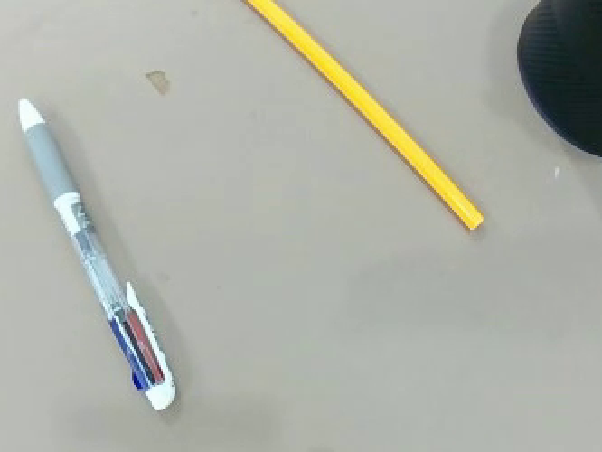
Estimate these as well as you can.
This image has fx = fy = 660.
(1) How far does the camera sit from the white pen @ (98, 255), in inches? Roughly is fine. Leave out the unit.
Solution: 10
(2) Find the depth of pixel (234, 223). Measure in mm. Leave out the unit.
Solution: 258
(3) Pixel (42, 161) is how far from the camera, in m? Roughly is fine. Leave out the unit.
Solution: 0.26
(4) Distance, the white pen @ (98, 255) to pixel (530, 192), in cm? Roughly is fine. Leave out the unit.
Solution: 18
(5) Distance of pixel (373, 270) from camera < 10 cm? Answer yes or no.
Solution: No.
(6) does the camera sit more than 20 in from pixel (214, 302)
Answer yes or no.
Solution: No.
